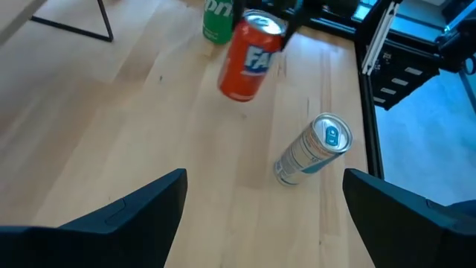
Q1. If this photo were rotated 90 degrees clockwise, would the green can at (222, 30) be above or below the slim can at (323, 142)?
A1. Above.

Q2. To push the slim can at (323, 142) toward the gripper, which side of it should your hand go on, right or left, as seen from the camera?
A2. Right.

Q3. Would the red can at (255, 47) need a longer hook than the green can at (222, 30) to pull it in to the camera?
A3. No.

Q4. Would nudging the green can at (222, 30) a little to the left in the camera's view make the gap between the green can at (222, 30) and the gripper larger or smaller?
A4. Larger.

